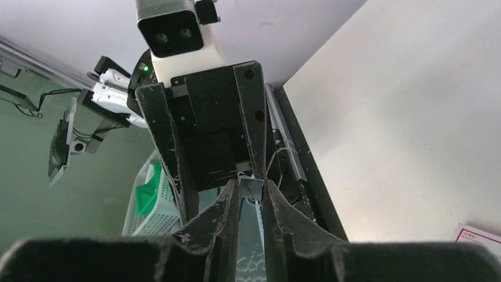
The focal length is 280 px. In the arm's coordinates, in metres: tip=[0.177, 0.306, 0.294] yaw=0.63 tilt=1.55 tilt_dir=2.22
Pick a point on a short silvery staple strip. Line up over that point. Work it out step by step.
Short silvery staple strip: pixel (250, 191)
Going straight down, the gripper lands at: (251, 184)
Offset right in the picture ≈ -0.002 m
Offset up in the picture ≈ -0.004 m
Picture right, in the arm's axes = (cos(yaw), sin(yaw)) = (cos(0.63), sin(0.63)) = (0.808, 0.589)
Picture up, in the arm's axes = (-sin(yaw), cos(yaw)) = (-0.589, 0.808)
Move = offset right × picture right + offset up × picture up = -0.002 × (0.808, 0.589) + (-0.004) × (-0.589, 0.808) = (0.001, -0.004) m
Target = tip + move = (0.177, 0.306) + (0.001, -0.004) = (0.178, 0.302) m
Length of the move = √(0.001² + (-0.004)²) = 0.004 m
Lined up already (within 0.02 m)? 0.004 < 0.02, so yes
